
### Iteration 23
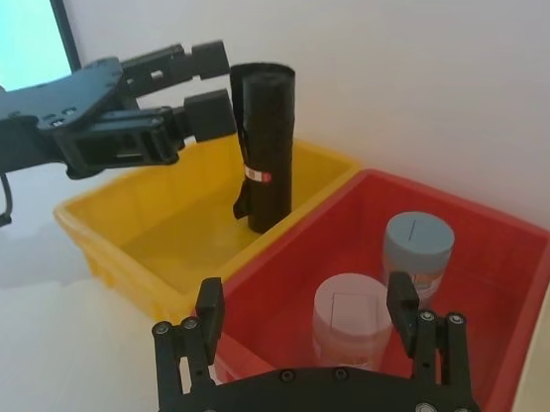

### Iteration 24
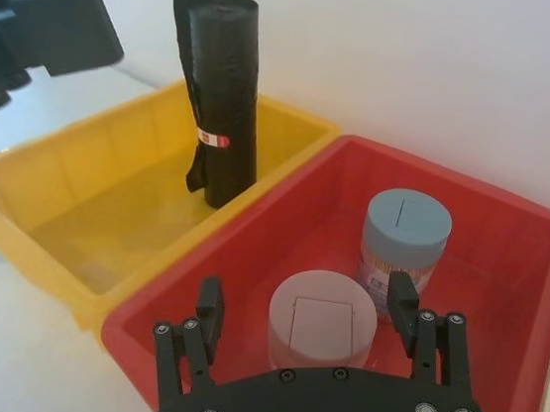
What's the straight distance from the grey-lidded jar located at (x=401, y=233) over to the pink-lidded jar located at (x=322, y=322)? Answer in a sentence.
The real-world distance between the grey-lidded jar located at (x=401, y=233) and the pink-lidded jar located at (x=322, y=322) is approximately 7.6cm.
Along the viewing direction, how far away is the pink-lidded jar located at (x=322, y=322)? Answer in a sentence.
The depth of the pink-lidded jar located at (x=322, y=322) is 17.0cm.
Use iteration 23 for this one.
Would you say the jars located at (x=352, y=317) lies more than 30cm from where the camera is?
No.
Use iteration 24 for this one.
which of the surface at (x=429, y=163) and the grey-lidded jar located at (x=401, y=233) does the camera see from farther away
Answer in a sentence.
Comparing the surface at (x=429, y=163) with the grey-lidded jar located at (x=401, y=233), the object at greater depth is the surface at (x=429, y=163).
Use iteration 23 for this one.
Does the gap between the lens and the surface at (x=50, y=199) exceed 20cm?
Yes.
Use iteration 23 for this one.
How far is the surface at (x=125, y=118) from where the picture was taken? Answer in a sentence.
Seen from the camera, the surface at (x=125, y=118) lies at a depth of 15.7cm.
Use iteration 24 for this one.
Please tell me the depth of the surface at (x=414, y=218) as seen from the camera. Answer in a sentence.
Seen from the camera, the surface at (x=414, y=218) lies at a depth of 22.2cm.
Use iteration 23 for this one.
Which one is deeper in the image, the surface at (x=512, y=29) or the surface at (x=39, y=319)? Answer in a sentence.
Of the surface at (x=39, y=319) and the surface at (x=512, y=29), the camera is farther from the surface at (x=39, y=319).
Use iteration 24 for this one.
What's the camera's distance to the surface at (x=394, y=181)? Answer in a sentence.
Measured from the camera, the surface at (x=394, y=181) is 30.6cm away.
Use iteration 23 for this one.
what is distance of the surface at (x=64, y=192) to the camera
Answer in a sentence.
From the look of it, the surface at (x=64, y=192) is 48.4cm from the camera.
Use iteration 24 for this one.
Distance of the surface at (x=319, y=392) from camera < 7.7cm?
No.
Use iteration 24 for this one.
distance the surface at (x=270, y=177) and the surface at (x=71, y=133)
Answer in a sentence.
Measured in 3D, the distance from the surface at (x=270, y=177) to the surface at (x=71, y=133) is 17.0cm.
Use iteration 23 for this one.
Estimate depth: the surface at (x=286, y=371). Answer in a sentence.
The surface at (x=286, y=371) has a depth from the camera of 11.6cm.
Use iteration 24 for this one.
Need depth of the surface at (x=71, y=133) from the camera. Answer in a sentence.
The surface at (x=71, y=133) has a depth from the camera of 31.7cm.
